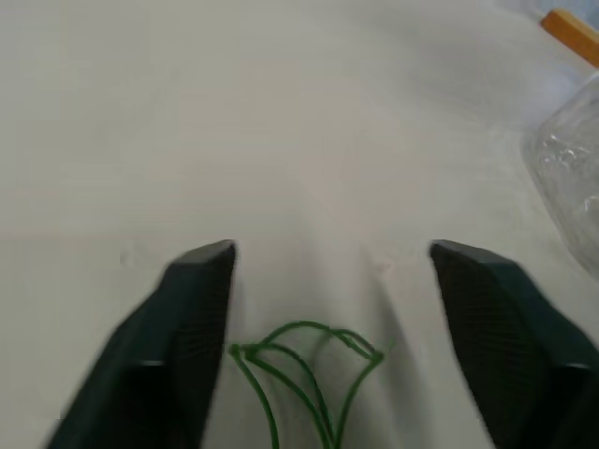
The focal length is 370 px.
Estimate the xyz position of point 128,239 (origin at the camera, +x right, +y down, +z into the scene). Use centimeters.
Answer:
(-5.5, 0.5, 11.8)

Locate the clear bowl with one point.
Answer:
[571,179]

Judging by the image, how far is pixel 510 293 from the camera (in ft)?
0.22

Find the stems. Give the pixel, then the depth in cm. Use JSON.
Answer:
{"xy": [304, 360], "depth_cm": 12.0}

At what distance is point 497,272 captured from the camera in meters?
0.07

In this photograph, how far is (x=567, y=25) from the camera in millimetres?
569

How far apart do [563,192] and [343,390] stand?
228 mm

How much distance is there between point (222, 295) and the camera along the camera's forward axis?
0.294 ft

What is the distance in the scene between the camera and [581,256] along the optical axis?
0.24 m

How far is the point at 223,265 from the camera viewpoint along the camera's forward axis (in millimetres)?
91

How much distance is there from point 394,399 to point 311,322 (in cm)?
3.8

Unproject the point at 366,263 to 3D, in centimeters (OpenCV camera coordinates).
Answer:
(2.8, 1.7, 15.5)

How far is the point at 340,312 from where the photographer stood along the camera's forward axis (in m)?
0.14

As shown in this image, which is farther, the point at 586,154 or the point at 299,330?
the point at 586,154

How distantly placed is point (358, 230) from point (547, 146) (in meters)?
0.20

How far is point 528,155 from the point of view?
29.1 cm

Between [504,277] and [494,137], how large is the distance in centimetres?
25.2

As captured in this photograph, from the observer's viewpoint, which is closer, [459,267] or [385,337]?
[459,267]

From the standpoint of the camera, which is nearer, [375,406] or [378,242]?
[375,406]
